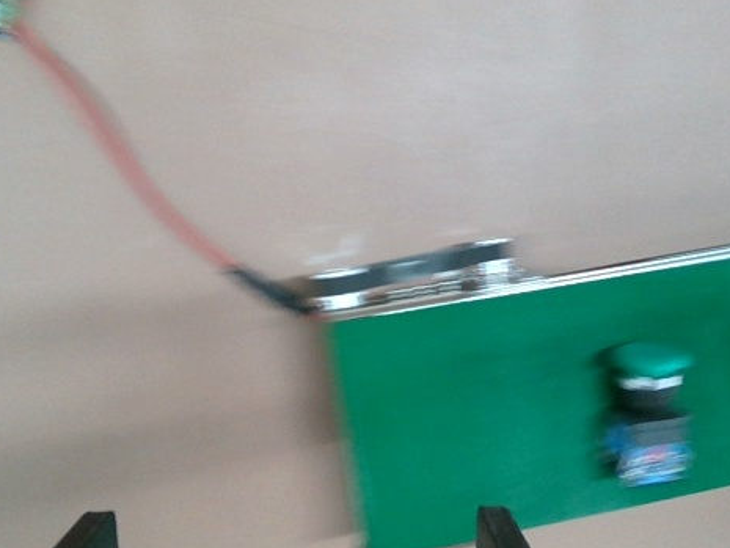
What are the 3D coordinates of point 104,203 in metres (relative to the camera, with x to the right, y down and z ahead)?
(-0.163, -0.044, 0.375)

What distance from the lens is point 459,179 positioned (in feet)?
1.336

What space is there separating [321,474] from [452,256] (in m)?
0.181

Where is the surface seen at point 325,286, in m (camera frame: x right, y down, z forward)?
(-0.022, 0.007, 0.338)

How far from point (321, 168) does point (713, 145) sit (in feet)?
0.894

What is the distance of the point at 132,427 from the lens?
1.301 ft

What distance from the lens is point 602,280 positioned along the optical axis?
14.10 inches

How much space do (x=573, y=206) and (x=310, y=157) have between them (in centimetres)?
18.2

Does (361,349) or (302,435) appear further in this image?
(302,435)

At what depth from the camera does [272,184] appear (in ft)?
1.277

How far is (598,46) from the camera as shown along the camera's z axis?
41.0 cm

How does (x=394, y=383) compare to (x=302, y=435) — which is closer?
(x=394, y=383)

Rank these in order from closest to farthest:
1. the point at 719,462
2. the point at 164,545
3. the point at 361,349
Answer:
the point at 361,349 → the point at 719,462 → the point at 164,545

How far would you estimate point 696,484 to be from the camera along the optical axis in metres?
0.384

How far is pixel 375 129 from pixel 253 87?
81 millimetres

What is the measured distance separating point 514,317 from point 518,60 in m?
0.172

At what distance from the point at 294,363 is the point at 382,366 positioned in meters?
0.084

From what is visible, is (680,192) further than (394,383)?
Yes

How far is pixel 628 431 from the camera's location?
361 mm

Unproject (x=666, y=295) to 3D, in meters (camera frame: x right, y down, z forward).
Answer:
(0.178, 0.013, 0.365)

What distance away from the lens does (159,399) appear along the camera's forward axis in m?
0.397

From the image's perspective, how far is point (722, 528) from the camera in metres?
0.476

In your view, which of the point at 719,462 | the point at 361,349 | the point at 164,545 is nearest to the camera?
the point at 361,349
